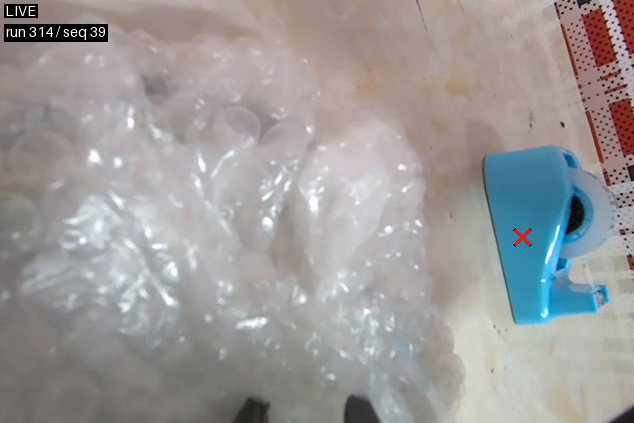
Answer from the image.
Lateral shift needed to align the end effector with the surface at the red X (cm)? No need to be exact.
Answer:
13 cm right.
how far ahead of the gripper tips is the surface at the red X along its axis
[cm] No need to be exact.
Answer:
13 cm.
